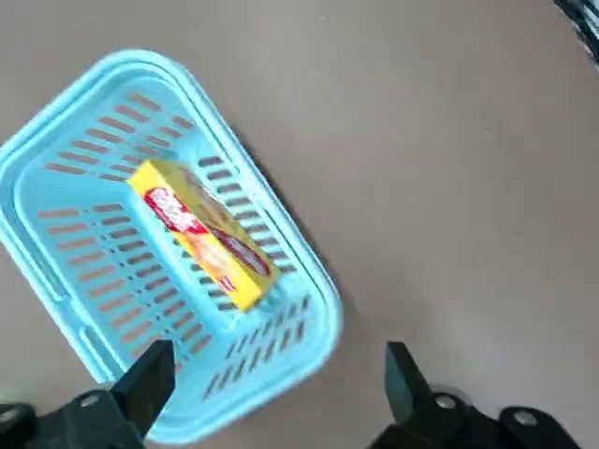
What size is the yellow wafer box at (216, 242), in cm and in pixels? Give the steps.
True size ~ 19.9 cm
Opposite edges: (144, 162), (263, 293)
Size in the image = sqrt((263 - 144)**2 + (293 - 162)**2) = 177 px
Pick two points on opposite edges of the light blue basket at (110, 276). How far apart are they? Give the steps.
True size ~ 32.4 cm
Opposite edges: (57, 98), (263, 402)
Size in the image = sqrt((263 - 57)**2 + (402 - 98)**2) = 367 px
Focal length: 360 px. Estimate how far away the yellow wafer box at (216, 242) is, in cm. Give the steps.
Depth = focal length * true size / size in the image = 360 * 19.9 / 177 = 40.5 cm
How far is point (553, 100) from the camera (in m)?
0.430
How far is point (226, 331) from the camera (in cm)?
50.6
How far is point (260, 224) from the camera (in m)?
0.489
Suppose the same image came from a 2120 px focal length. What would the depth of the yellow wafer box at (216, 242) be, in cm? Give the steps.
Depth = focal length * true size / size in the image = 2120 * 19.9 / 177 = 238.4 cm
